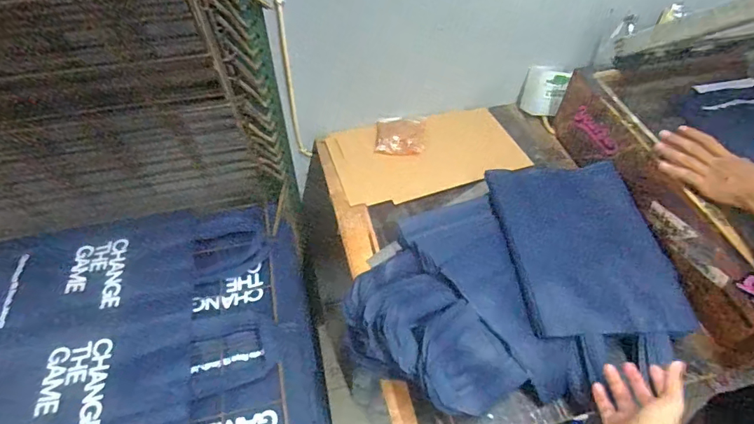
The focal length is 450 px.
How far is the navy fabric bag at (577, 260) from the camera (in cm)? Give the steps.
Endpoints: (486, 173), (695, 327)
True span ≈ 45.0 cm
Apparent span = sqrt((695 - 486)^2 + (327 - 173)^2) = 260 px
Depth = focal length * true span / apparent span = 450 * 45.0 / 260 = 77.9 cm
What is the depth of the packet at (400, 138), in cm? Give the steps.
Endpoints: (376, 136), (425, 136)
True span ≈ 10.9 cm
Apparent span = 425 - 376 = 49 px
Depth = focal length * true span / apparent span = 450 * 10.9 / 49 = 100.1 cm
